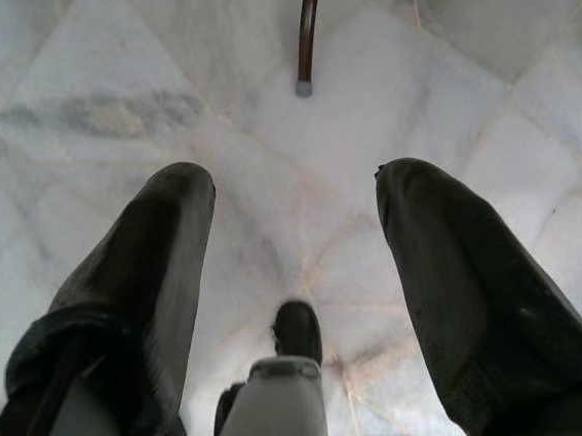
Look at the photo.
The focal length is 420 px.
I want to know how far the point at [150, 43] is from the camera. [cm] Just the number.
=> 70.6
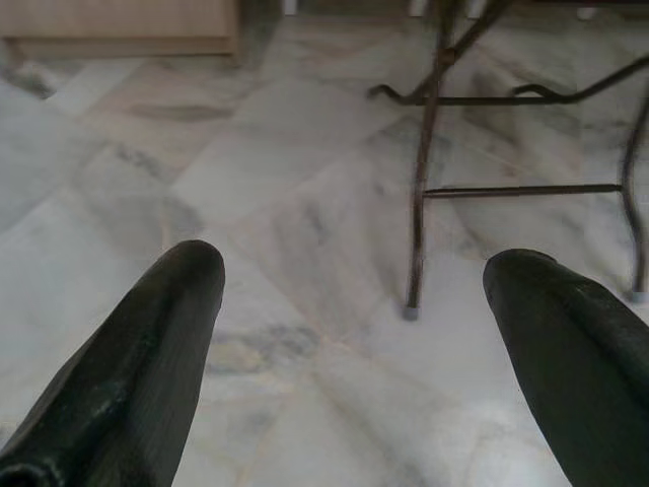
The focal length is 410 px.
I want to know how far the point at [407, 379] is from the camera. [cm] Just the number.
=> 70.4
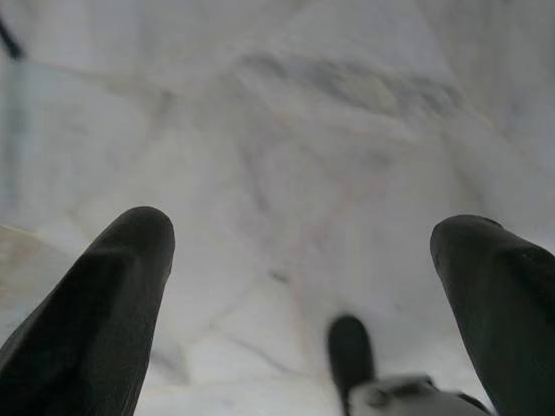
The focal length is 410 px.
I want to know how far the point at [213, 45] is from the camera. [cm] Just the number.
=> 75.4
